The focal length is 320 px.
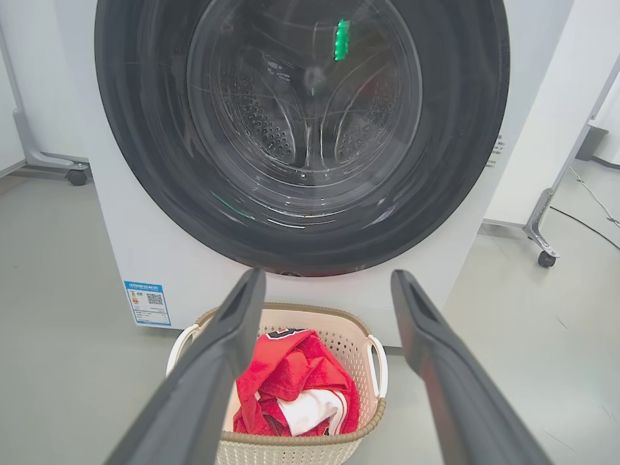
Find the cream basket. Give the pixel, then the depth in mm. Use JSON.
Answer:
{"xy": [334, 323], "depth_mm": 533}

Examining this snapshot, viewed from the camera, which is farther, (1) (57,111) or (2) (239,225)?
(1) (57,111)

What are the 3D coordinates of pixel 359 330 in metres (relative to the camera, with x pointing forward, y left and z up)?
(0.509, -0.083, -0.162)

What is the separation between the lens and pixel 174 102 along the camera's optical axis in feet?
1.30

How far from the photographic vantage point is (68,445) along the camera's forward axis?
0.40m

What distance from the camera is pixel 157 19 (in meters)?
0.34

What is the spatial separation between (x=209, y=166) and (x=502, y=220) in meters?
1.05

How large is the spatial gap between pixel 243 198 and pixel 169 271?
0.20 meters

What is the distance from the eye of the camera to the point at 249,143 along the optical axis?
0.46 metres

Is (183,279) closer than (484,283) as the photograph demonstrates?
Yes

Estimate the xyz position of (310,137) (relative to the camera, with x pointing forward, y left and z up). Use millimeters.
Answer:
(453, -3, 135)

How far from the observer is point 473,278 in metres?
0.99

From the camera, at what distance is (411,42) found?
1.121 ft

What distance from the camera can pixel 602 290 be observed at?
40.26 inches

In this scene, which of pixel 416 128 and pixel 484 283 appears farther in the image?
pixel 484 283

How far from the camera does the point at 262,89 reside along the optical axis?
0.43 meters

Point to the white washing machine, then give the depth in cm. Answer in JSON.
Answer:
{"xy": [133, 245], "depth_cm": 50.8}

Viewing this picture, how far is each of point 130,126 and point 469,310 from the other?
0.89 meters

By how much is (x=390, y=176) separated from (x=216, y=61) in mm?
259
